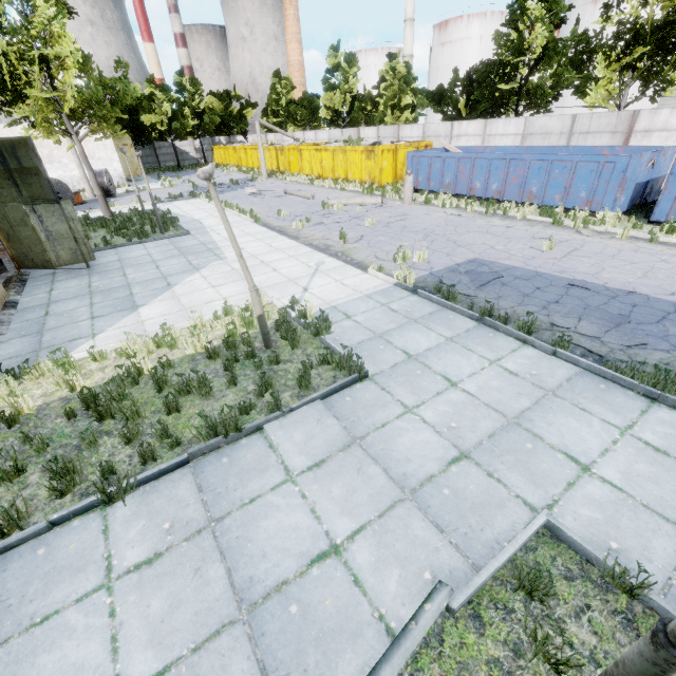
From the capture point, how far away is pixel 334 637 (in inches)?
113

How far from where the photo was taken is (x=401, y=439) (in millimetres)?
4637

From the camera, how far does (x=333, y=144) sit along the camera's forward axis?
28547 millimetres

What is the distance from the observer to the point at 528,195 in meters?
15.8

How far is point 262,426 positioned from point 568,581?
3817mm

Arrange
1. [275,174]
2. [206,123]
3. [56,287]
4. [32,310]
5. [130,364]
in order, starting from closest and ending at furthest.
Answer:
[130,364] < [32,310] < [56,287] < [275,174] < [206,123]

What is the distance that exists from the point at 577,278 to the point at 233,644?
10.3 metres

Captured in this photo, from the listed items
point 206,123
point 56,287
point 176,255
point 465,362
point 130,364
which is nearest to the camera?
point 465,362

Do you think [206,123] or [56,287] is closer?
[56,287]

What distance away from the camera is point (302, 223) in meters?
15.1

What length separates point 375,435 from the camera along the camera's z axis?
4.72 meters

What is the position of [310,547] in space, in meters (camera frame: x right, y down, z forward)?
(-0.29, 2.17, 3.50)

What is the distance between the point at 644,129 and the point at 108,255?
83.8 feet

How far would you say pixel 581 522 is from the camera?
357cm

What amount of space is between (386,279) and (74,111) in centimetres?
1931

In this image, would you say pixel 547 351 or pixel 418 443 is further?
pixel 547 351

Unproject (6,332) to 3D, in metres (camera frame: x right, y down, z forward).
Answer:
(-7.83, -0.14, 8.00)

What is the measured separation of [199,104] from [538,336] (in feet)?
182

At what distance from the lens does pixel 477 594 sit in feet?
10.1

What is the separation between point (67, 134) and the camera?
55.0 feet

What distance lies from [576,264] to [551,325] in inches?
164

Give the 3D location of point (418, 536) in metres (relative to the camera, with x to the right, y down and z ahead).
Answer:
(0.85, 2.07, 3.54)
